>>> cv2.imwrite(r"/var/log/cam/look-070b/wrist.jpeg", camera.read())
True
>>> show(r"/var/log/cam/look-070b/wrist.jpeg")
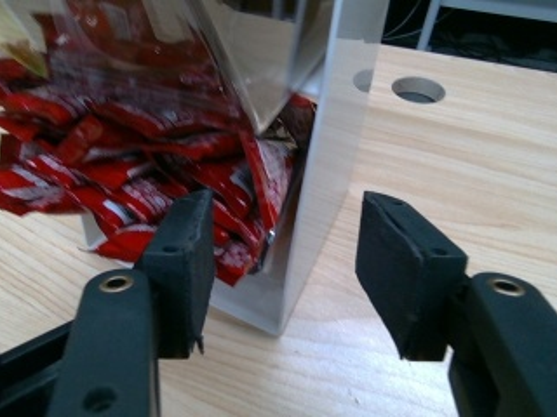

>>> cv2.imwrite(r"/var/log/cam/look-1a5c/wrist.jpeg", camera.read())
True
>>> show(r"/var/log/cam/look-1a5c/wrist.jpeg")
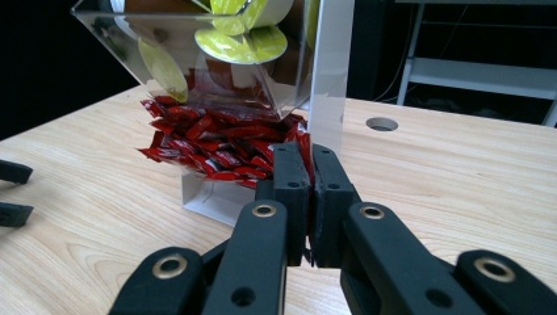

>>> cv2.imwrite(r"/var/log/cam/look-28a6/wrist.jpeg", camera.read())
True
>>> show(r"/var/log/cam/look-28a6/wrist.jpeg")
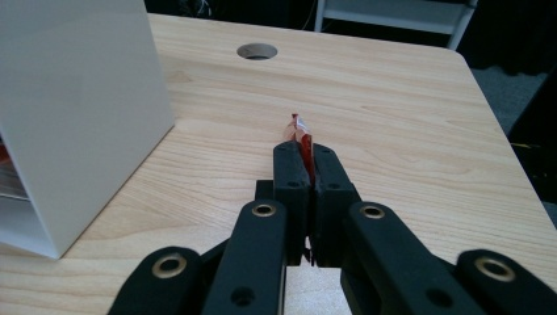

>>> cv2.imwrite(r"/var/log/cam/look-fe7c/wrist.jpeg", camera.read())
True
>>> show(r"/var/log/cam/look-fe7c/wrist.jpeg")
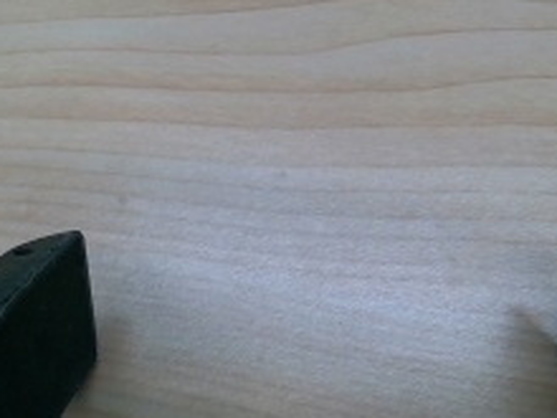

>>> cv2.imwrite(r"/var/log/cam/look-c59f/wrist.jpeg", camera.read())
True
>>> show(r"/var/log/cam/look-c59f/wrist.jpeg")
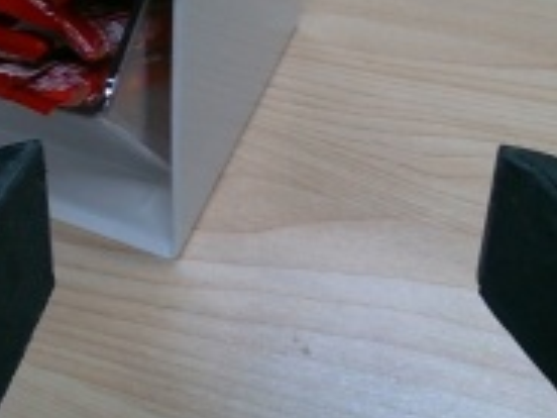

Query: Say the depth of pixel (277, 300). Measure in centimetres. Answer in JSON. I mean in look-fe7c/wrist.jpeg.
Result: {"estimate_cm": 10.3}
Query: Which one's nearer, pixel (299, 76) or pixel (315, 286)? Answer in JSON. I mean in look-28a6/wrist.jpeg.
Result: {"estimate": "pixel (315, 286)"}
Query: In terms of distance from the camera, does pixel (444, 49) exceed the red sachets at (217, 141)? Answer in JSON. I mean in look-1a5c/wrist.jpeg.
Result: {"estimate": true}
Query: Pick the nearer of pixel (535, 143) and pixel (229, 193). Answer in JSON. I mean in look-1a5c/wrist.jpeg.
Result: {"estimate": "pixel (229, 193)"}
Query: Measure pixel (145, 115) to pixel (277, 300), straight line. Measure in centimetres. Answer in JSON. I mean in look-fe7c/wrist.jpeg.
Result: {"estimate_cm": 5.3}
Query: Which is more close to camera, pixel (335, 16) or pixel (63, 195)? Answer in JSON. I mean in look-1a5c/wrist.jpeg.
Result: {"estimate": "pixel (335, 16)"}
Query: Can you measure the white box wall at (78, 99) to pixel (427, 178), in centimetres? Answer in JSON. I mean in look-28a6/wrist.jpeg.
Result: {"estimate_cm": 22.2}
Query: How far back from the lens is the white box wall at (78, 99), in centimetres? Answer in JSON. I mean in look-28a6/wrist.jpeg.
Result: {"estimate_cm": 14.3}
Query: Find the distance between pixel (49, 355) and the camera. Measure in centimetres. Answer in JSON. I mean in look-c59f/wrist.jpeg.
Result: {"estimate_cm": 18.7}
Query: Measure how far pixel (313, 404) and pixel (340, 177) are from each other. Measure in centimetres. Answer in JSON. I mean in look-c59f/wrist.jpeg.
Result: {"estimate_cm": 7.9}
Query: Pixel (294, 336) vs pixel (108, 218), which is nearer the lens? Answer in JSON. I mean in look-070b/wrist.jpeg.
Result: {"estimate": "pixel (108, 218)"}
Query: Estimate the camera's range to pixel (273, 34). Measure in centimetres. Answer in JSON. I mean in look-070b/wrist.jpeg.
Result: {"estimate_cm": 10.3}
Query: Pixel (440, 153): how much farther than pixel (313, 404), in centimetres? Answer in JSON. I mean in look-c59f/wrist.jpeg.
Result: {"estimate_cm": 5.4}
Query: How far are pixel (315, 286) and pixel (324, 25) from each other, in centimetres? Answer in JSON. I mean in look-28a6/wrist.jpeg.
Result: {"estimate_cm": 179.9}
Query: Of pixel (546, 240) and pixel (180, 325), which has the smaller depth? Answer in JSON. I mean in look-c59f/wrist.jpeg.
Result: {"estimate": "pixel (546, 240)"}
